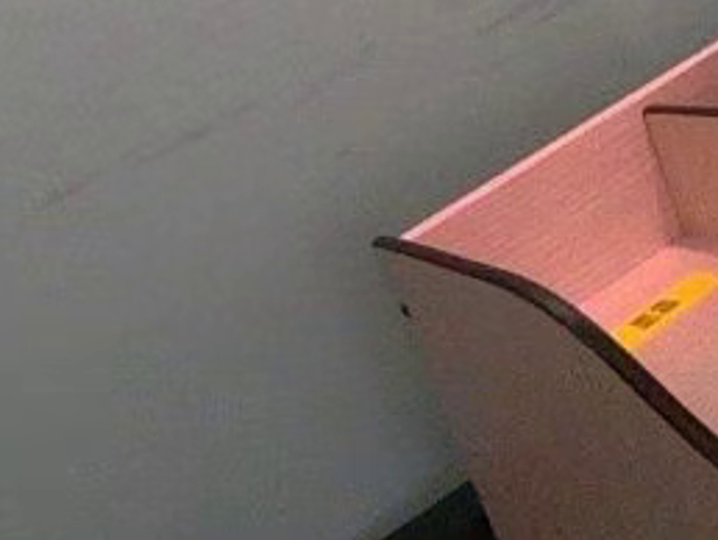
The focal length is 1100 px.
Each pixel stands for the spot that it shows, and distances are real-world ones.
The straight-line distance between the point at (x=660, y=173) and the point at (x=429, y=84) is 10.6 cm.
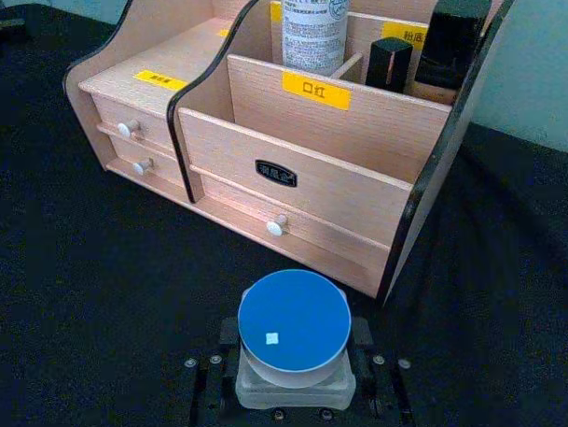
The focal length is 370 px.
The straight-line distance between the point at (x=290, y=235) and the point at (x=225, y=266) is 5.3 cm.
